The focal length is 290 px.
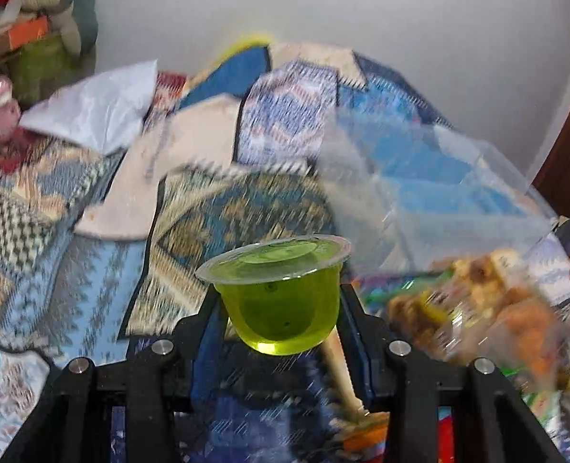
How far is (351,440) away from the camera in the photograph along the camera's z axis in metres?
0.12

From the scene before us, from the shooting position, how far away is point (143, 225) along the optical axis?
0.835 feet

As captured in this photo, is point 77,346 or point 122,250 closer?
point 77,346

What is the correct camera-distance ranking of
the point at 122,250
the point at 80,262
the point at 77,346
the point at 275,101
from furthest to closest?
the point at 275,101 > the point at 122,250 > the point at 80,262 > the point at 77,346

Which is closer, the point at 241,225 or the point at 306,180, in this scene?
the point at 241,225

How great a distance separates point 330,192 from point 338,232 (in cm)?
5.5

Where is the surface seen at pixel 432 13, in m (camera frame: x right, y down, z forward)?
(0.741, -1.068, 1.018)

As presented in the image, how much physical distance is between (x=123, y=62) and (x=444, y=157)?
5.139ft

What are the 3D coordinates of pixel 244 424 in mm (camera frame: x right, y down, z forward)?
(-23, 111, 142)

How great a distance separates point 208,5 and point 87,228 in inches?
51.82

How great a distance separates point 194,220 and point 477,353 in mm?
228

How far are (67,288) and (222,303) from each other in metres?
0.19

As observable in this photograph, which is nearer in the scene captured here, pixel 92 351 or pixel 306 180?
pixel 92 351

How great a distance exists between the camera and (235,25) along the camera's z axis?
1114 millimetres

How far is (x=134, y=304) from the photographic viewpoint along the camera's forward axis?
0.20 metres

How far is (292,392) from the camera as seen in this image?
0.16m

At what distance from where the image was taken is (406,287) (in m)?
0.19

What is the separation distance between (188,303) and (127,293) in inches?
2.50

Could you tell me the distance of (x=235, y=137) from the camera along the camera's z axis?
372 mm

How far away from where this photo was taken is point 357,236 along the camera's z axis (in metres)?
0.25

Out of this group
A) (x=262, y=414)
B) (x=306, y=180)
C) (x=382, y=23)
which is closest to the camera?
(x=262, y=414)

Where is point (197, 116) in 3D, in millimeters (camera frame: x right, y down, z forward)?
(-128, -165, 390)

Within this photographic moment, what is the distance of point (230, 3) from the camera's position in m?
1.03
